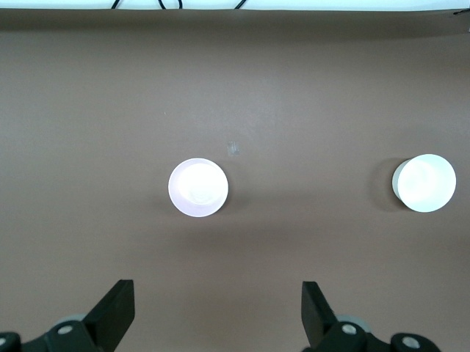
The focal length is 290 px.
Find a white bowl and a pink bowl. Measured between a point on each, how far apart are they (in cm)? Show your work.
White bowl: at (424, 183), depth: about 59.8 cm
Pink bowl: at (198, 188), depth: about 60.7 cm
Gap in the image plane: about 48.0 cm
Depth gap = 60.7 - 59.8 = 0.9 cm
Total distance = sqrt(gap in the image plane^2 + depth gap^2) = sqrt(48.0^2 + 0.9^2) = 48.0 cm
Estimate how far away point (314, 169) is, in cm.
60.6
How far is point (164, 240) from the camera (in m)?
0.622
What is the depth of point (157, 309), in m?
0.638
